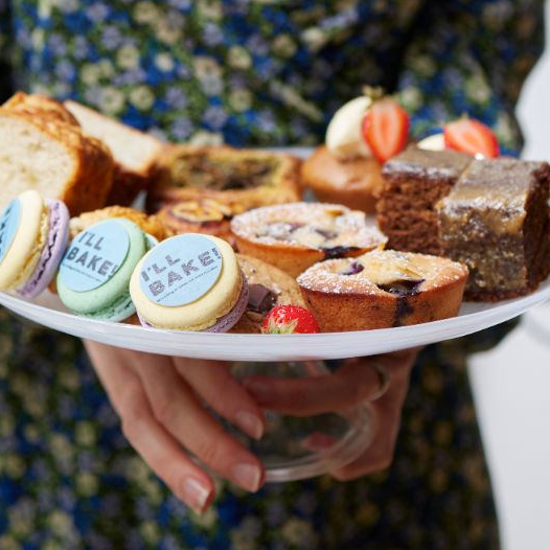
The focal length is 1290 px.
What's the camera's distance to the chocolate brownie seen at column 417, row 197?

approximately 24 inches

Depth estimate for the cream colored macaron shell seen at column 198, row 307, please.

approximately 20 inches

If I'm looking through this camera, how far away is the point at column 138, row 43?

approximately 29 inches

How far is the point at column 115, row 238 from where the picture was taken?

approximately 22 inches

